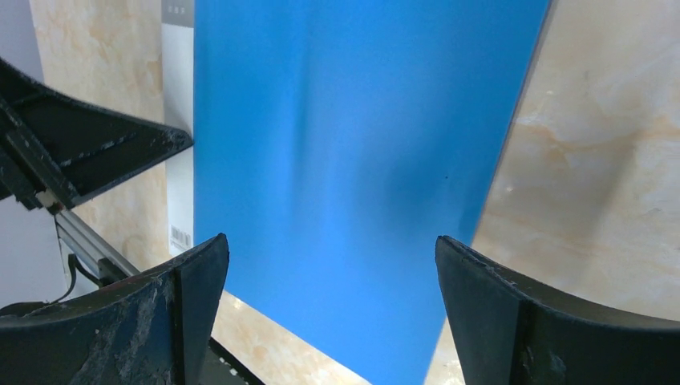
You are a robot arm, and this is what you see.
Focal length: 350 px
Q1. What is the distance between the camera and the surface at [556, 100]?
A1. Around 13.0 centimetres.

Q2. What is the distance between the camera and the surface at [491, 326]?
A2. Around 9.6 centimetres.

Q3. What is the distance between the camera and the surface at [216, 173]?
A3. Around 24.7 centimetres.

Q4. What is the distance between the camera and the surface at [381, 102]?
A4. Around 16.7 centimetres.

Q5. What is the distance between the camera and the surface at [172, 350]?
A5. Around 9.8 centimetres.

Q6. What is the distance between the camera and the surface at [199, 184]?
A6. Around 26.1 centimetres.

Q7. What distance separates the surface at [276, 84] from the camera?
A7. Its depth is about 19.8 centimetres.

